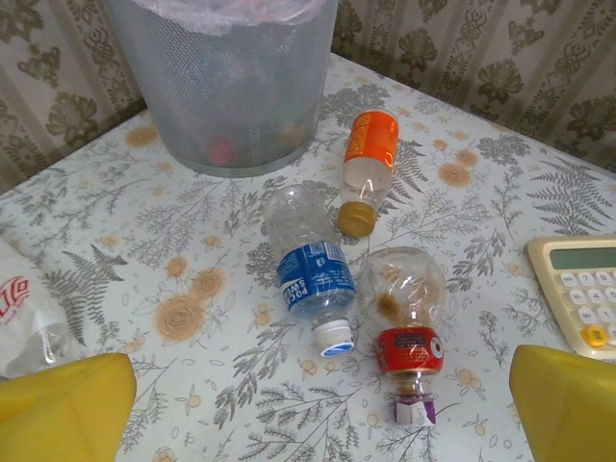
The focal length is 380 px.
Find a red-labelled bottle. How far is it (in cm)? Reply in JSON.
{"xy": [400, 279], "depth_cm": 32.0}
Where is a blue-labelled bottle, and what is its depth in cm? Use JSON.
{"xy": [315, 278], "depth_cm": 31.3}
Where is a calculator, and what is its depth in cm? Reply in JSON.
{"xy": [574, 267], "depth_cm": 37.9}
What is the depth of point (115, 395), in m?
0.09
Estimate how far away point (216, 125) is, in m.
0.39
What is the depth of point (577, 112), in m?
0.54
